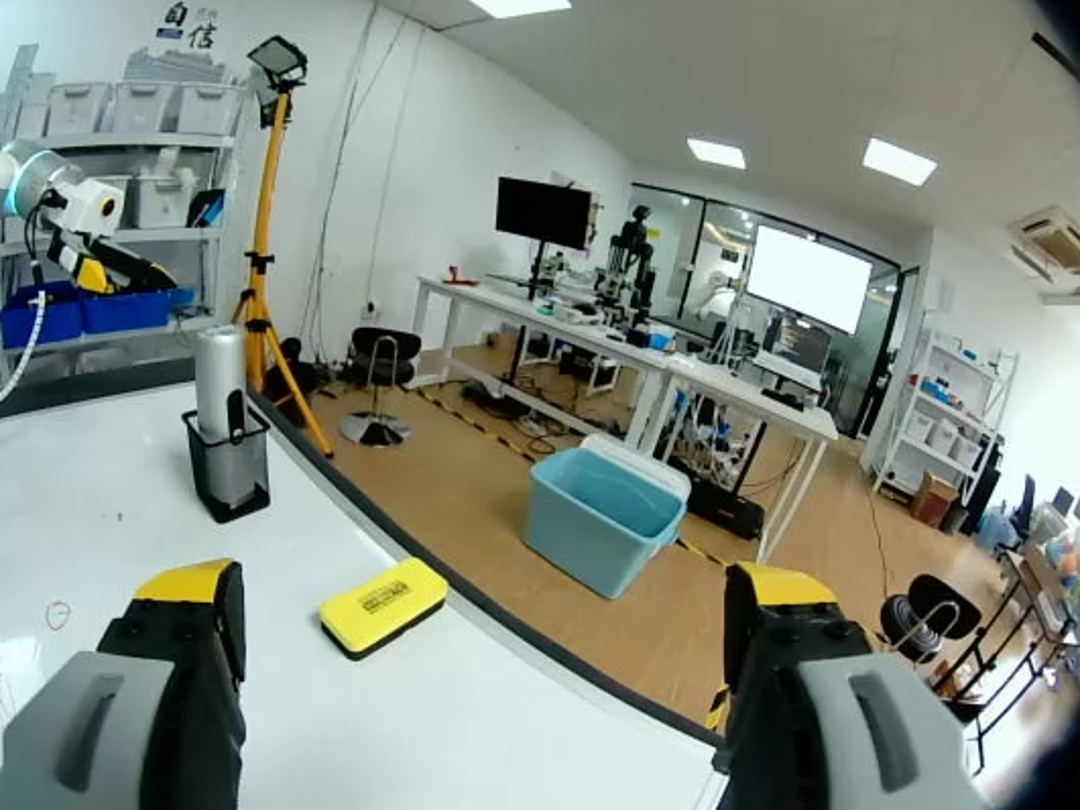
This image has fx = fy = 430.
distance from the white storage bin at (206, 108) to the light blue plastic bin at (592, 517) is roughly 89.4 in
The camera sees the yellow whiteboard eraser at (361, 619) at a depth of 11.2 in.
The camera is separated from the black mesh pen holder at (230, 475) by 14.1 in.
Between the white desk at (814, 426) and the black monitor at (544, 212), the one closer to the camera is the white desk.
